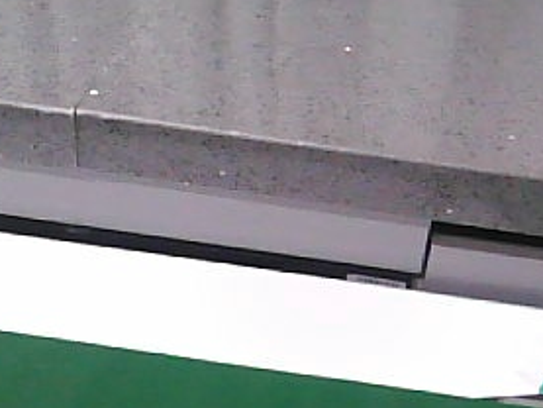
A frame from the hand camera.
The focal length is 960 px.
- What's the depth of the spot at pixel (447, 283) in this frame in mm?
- approx. 618 mm
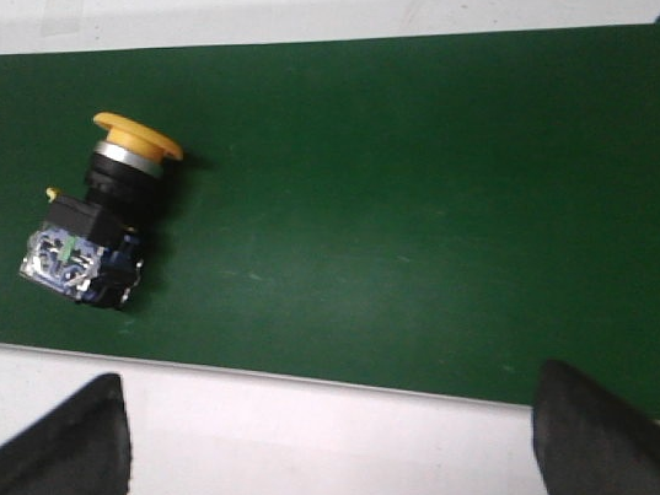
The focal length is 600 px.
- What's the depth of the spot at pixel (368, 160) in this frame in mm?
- approx. 256 mm
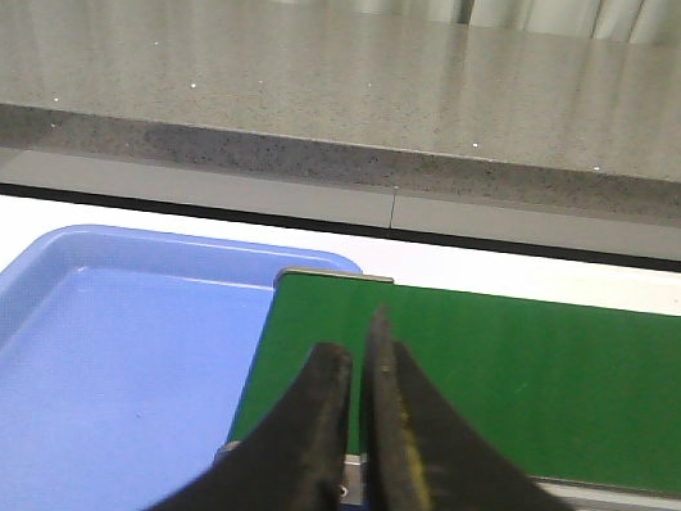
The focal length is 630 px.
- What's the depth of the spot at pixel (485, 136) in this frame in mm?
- approx. 609 mm
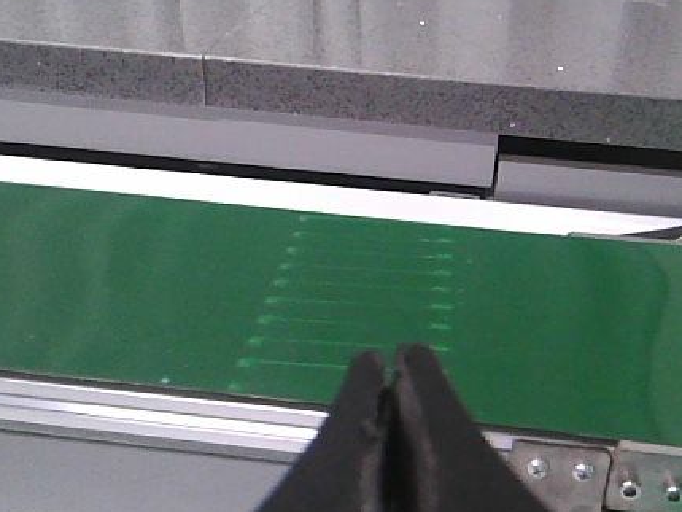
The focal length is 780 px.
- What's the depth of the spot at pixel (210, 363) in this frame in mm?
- approx. 307 mm
